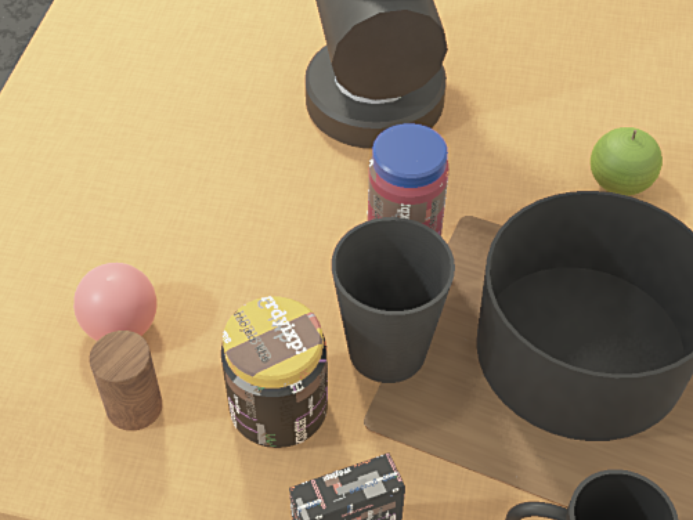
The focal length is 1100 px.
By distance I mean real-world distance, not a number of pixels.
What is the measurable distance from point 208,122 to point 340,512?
1.516 ft

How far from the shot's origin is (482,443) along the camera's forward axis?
83.6cm

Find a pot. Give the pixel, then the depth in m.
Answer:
(606,313), 0.905 m

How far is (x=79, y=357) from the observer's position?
88.2cm

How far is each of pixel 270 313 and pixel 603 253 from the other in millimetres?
297

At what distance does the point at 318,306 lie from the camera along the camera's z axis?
36.02 inches

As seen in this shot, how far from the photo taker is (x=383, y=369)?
847 mm

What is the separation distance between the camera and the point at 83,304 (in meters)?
0.847

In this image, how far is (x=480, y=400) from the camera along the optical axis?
85.9 centimetres

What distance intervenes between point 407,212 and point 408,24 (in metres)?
0.183

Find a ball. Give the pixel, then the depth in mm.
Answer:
[115,300], 842 mm

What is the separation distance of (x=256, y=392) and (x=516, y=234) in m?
0.247

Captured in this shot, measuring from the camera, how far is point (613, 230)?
35.04 inches

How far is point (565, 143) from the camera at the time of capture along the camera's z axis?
1.030 m

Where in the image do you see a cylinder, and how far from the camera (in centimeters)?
(126, 379), 78.4 centimeters

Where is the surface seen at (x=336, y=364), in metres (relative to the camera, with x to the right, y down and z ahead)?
(-0.008, 0.084, 0.880)

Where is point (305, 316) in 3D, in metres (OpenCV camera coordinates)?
(-0.030, 0.040, 0.786)
